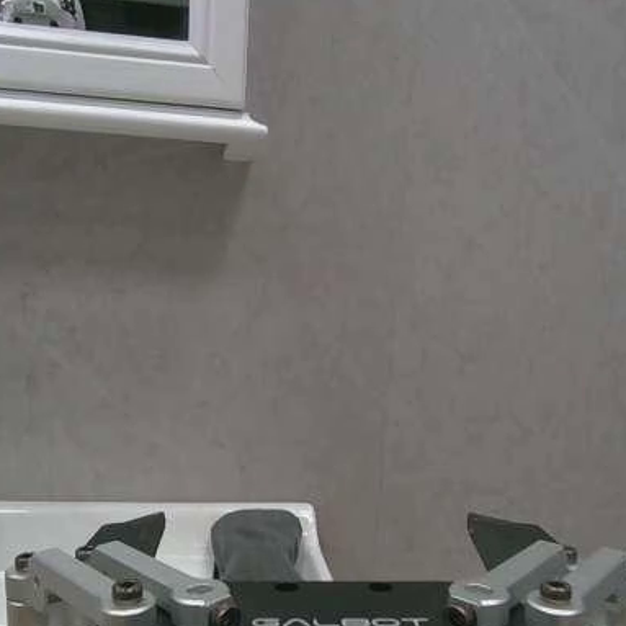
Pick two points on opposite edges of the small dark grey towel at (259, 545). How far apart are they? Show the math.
Real size ≈ 8.3 cm
Edge pixels: (213, 545), (298, 545)
Size in the image = 298 - 213 = 85 px
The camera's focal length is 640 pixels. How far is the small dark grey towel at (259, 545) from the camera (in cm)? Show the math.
Depth = focal length × real size / size in the image = 640 × 8.3 / 85 = 62.5 cm
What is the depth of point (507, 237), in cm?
68.7
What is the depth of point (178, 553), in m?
0.652
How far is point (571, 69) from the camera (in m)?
0.664
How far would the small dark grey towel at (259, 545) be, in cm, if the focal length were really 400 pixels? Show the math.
Depth = focal length × real size / size in the image = 400 × 8.3 / 85 = 39.1 cm
